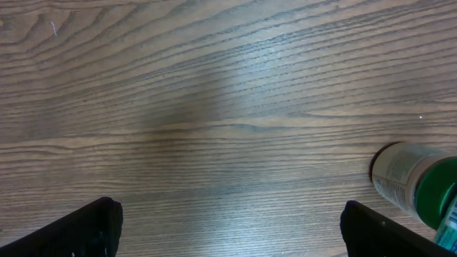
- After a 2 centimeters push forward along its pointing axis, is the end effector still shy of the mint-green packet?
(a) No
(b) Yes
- (b) Yes
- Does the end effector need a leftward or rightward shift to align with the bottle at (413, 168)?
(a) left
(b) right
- (b) right
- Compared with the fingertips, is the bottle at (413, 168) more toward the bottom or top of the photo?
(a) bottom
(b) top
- (b) top
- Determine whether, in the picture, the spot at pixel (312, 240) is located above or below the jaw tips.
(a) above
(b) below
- (b) below
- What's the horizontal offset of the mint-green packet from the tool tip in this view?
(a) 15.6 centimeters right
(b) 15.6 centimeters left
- (a) 15.6 centimeters right
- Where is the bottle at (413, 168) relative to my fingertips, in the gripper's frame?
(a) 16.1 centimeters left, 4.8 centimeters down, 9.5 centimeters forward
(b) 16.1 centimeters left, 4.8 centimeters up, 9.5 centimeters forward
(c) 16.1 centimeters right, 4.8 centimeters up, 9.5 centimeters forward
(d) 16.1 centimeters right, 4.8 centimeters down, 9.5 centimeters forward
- (d) 16.1 centimeters right, 4.8 centimeters down, 9.5 centimeters forward
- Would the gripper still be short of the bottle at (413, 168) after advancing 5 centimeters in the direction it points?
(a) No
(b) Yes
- (b) Yes
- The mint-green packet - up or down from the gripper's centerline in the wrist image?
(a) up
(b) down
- (b) down
